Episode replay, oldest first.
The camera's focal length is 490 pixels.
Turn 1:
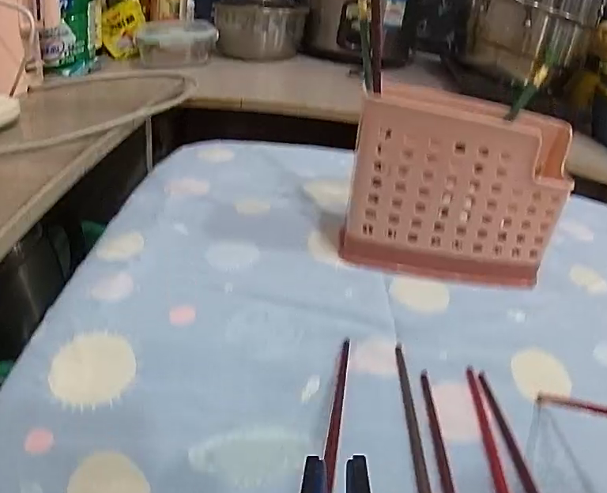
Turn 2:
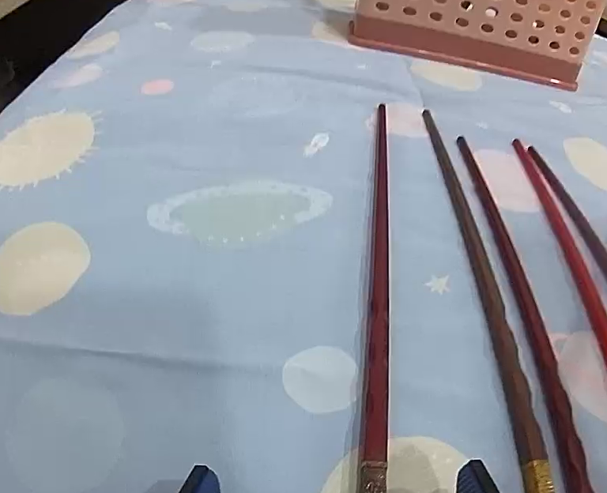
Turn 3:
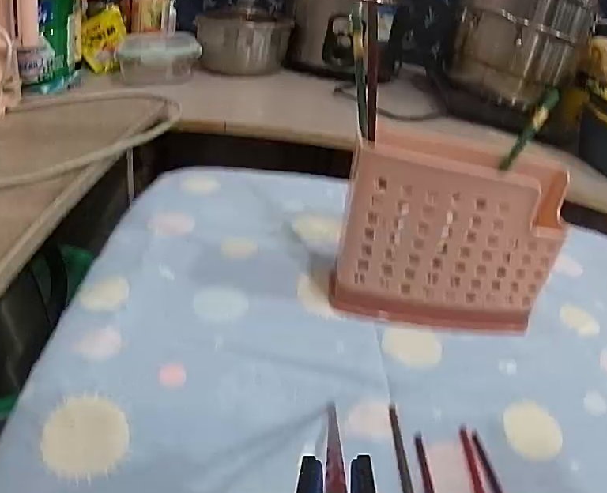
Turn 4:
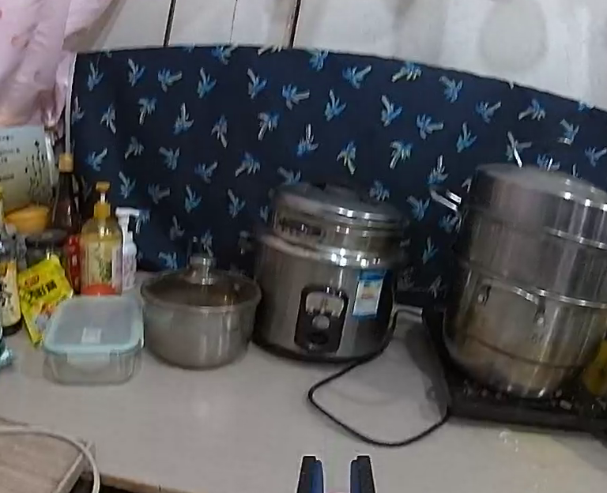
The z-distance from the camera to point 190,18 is 100.4 cm.
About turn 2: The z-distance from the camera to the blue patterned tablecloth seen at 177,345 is 14.9 cm.
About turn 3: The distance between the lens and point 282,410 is 30.7 cm.
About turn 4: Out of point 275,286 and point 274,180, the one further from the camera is point 274,180.
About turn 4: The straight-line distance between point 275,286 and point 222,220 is 33.2 cm.
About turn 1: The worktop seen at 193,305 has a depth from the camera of 34.9 cm.
